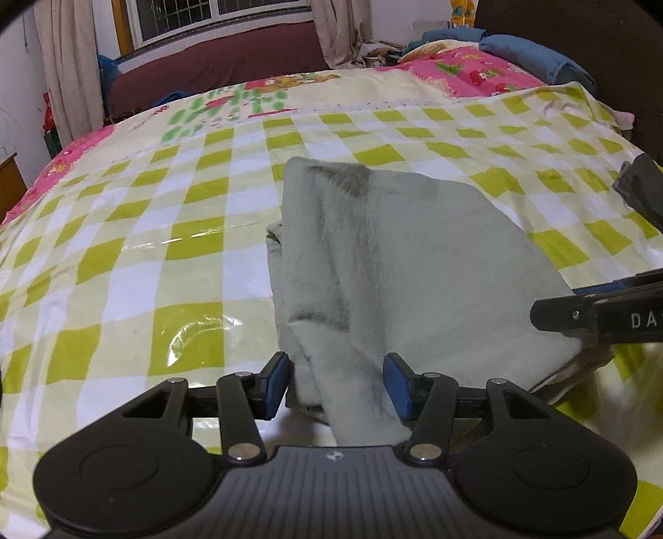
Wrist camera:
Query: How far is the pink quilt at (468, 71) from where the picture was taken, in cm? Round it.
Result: Roughly 67 cm.
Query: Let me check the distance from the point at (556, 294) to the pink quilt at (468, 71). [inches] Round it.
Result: I get 33 in.
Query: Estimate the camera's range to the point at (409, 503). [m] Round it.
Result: Somewhere near 0.05 m.
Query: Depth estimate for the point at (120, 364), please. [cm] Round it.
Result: The point at (120, 364) sits about 18 cm away.
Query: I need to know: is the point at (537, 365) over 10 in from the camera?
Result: No.
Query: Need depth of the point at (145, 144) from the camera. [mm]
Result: The depth is 549 mm.
